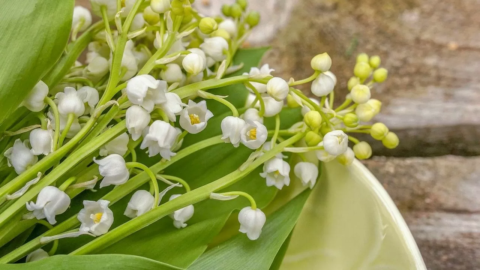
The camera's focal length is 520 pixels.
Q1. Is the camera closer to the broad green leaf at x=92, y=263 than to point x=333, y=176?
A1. yes

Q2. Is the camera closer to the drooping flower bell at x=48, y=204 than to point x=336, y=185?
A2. yes

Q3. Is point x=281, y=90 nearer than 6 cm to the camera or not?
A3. no

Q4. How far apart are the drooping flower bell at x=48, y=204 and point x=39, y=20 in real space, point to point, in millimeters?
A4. 34 mm

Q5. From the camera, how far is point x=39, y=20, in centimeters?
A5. 9.6 cm

